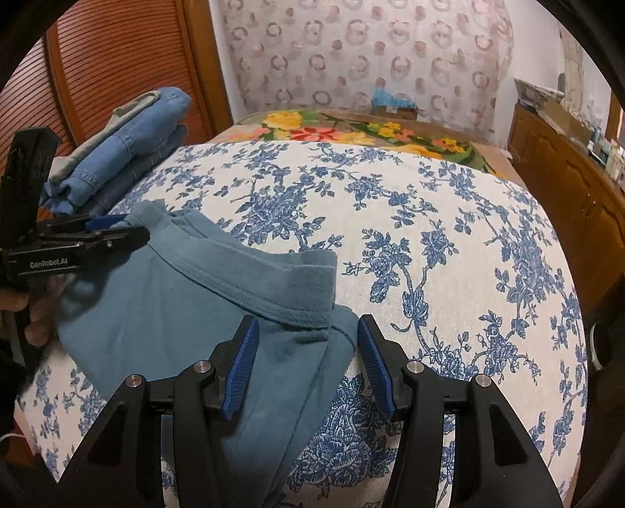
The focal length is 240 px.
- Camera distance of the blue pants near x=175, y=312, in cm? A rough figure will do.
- 13 centimeters.
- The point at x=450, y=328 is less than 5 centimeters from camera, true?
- No.
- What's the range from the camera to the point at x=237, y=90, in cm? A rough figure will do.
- 176 centimeters.
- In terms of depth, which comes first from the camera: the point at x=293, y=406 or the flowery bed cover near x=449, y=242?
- The point at x=293, y=406.
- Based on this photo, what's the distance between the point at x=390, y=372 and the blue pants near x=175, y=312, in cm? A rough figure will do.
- 13 centimeters.
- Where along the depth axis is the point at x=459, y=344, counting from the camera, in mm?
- 111 millimeters.
